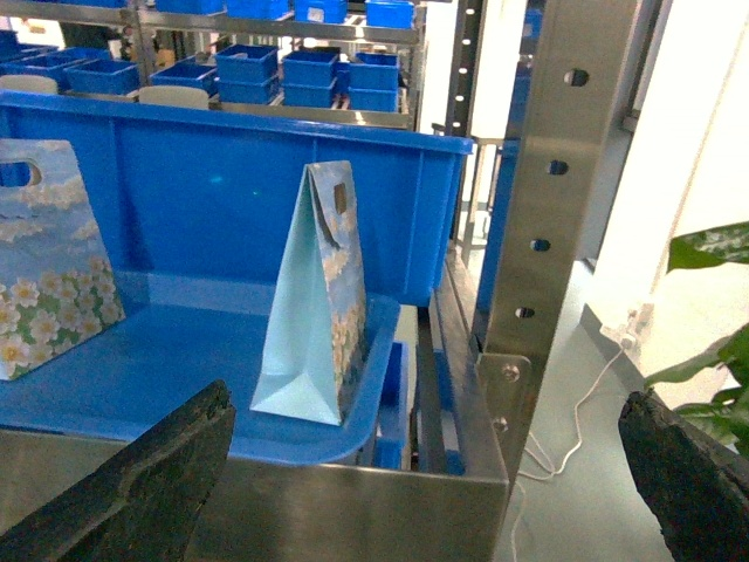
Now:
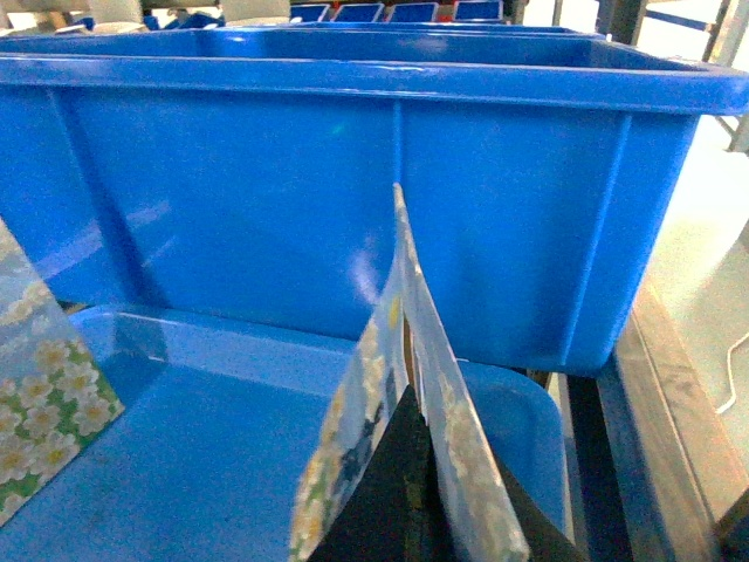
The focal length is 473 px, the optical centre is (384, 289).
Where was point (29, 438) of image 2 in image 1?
[79, 308]
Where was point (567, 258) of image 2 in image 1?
[402, 227]
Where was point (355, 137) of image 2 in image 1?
[291, 156]
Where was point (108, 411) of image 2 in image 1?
[117, 313]
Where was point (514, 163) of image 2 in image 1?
[372, 173]
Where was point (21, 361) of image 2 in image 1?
[82, 260]
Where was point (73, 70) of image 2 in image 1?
[129, 110]
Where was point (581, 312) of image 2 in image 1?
[412, 261]
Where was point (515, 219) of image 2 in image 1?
[374, 204]
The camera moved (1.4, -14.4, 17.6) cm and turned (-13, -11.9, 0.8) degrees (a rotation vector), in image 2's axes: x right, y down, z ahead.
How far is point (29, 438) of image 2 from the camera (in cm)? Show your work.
Match in image 1: (79, 308)
Lens distortion: small
With the camera's turn undone = (79, 308) rotated by (13, 11.9, -0.8) degrees = (200, 206)
Parallax in y = 206 - 438 = -232 px
Pixels from centre = 206 - 289 = -83 px
Depth = (focal length * move down - pixels from centre * move ahead) / parallax = (473 * (-14.4) - (-83) * 17.6) / (-232) = (-6811.2 - (-1460.8)) / (-232) = -5350.4 / (-232) = 23.1 cm
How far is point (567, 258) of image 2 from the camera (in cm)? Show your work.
Match in image 1: (402, 227)
Lens distortion: small
With the camera's turn undone = (402, 227) rotated by (13, 11.9, -0.8) degrees = (505, 107)
Parallax in y = 107 - 258 = -151 px
Pixels from centre = 107 - 289 = -182 px
Depth = (focal length * move down - pixels from centre * move ahead) / parallax = (473 * (-14.4) - (-182) * 17.6) / (-151) = (-6811.2 - (-3203.2)) / (-151) = -3608 / (-151) = 23.9 cm
